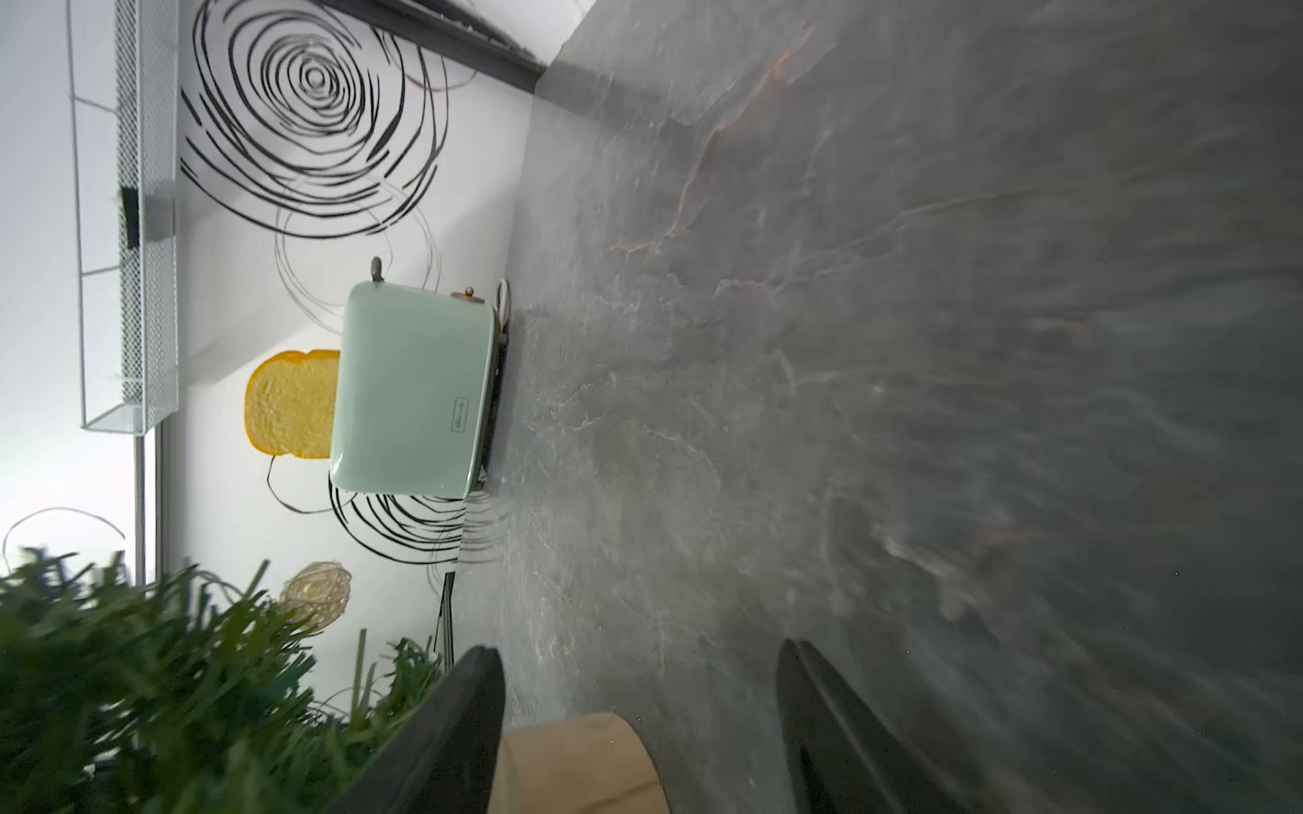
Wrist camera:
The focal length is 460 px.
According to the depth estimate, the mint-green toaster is 19.3 inches from the camera.
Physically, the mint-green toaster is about 8.6 inches in length.
